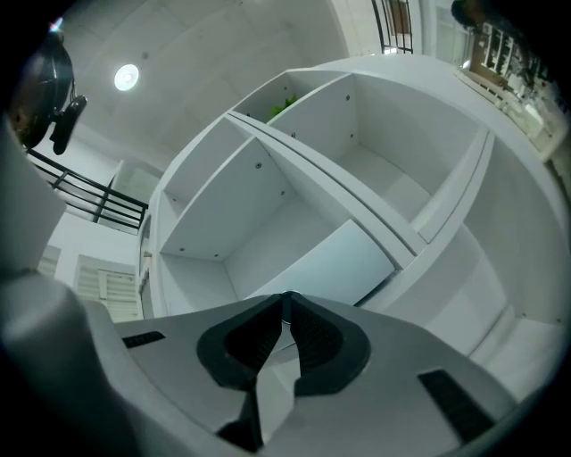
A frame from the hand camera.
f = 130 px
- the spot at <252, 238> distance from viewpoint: 17.8 inches
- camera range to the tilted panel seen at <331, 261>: 4.4 inches
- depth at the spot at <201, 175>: 19.0 inches
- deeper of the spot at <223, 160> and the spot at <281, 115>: The spot at <223, 160>
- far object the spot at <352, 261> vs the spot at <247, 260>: The spot at <247, 260>
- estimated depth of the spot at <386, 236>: 4.0 inches
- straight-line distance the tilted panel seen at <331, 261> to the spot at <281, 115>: 10.8 inches
